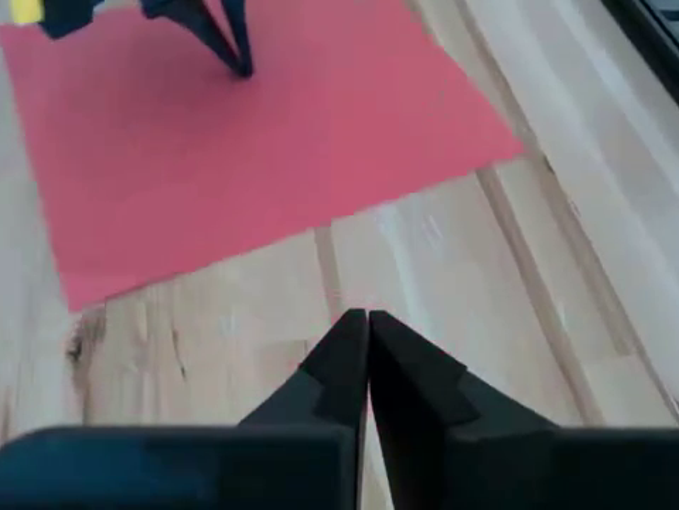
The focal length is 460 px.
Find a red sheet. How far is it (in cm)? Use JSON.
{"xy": [248, 135], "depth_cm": 30.1}
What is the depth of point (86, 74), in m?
0.311
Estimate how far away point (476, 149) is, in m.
0.318
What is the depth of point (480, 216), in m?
0.290
